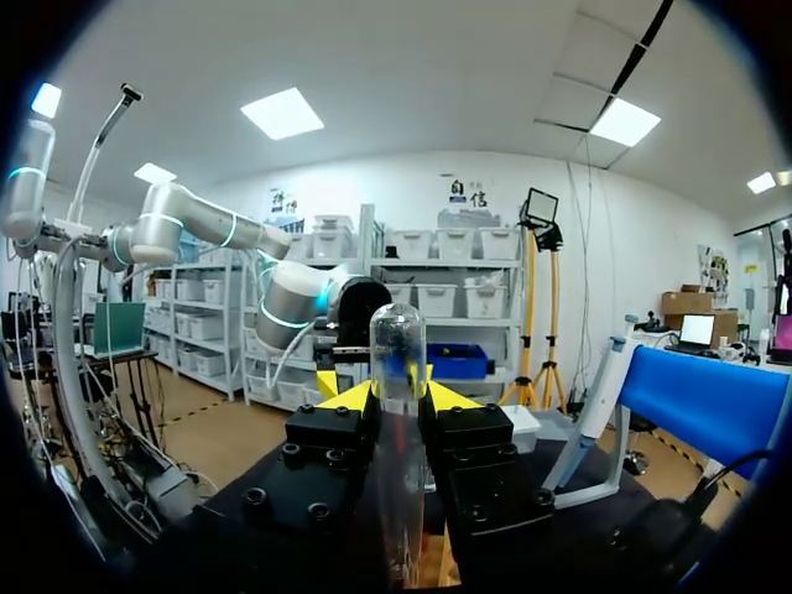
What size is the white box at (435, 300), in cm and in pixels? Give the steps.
True span ~ 24.5 cm
Endpoints: (418, 300), (453, 300)
Apparent span = 453 - 418 = 35 px
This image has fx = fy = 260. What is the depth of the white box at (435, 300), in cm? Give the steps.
Depth = focal length * true span / apparent span = 260 * 24.5 / 35 = 182.0 cm
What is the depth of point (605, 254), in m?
2.09
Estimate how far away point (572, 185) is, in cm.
217.8
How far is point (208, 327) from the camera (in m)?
2.29
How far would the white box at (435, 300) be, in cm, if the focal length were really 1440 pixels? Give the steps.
Depth = focal length * true span / apparent span = 1440 * 24.5 / 35 = 1008.0 cm
